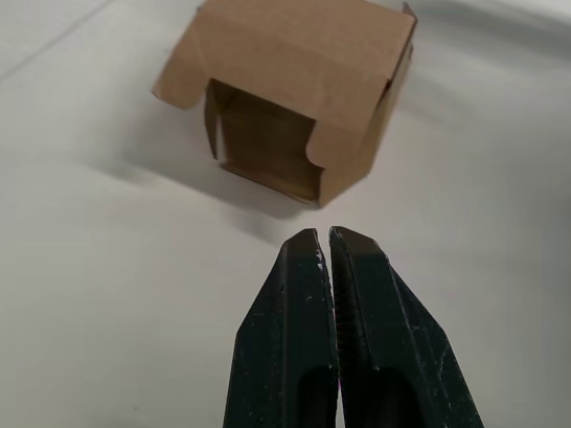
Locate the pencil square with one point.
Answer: I'd need a view that shows the pencil square, and this one doesn't.
Locate the small cardboard box and estimate the distance from the camera (cm).
Answer: <301, 74>, 17.7 centimeters
